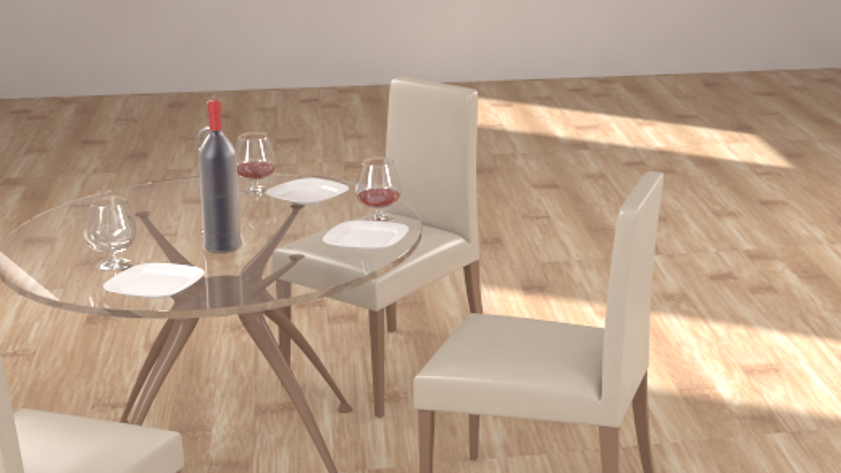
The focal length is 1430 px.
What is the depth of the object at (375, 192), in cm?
432.7
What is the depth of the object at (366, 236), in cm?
415.8
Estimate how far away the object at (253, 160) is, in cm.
459.0
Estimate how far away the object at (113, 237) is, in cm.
392.8
